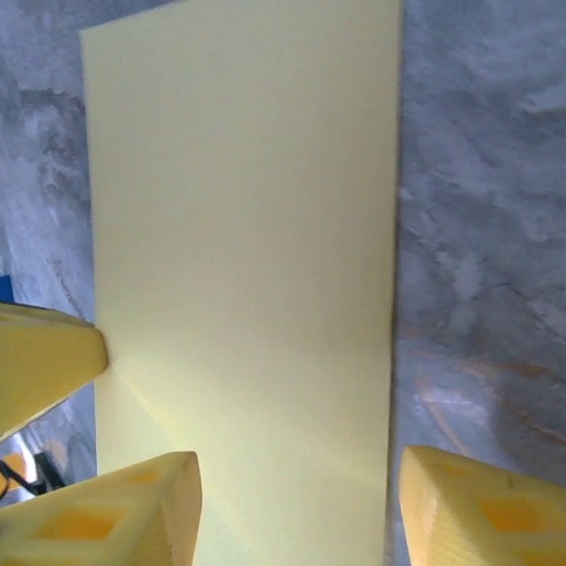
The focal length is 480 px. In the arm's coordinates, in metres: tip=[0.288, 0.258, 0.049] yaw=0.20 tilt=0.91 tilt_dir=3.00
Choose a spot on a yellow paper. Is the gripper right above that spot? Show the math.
Yellow paper: pixel (243, 114)
Where the gripper would land: (407, 421)
Offset right in the image ≈ -0.057 m
Offset up in the image ≈ 0.079 m
Image right, in the arm's axes = (cos(yaw), sin(yaw)) = (cos(0.20), sin(0.20)) = (0.980, 0.199)
Image up, in the arm's axes = (-sin(yaw), cos(yaw)) = (-0.199, 0.980)
Move = offset right × image right + offset up × image up = -0.057 × (0.980, 0.199) + 0.079 × (-0.199, 0.980) = (-0.072, 0.066) m
Goal = tip + move = (0.288, 0.258) + (-0.072, 0.066) = (0.216, 0.324) m
Distance to move = √((-0.072)² + 0.066²) = 0.098 m
Lined up (within 0.02 m)? 0.098 ≥ 0.02, so no
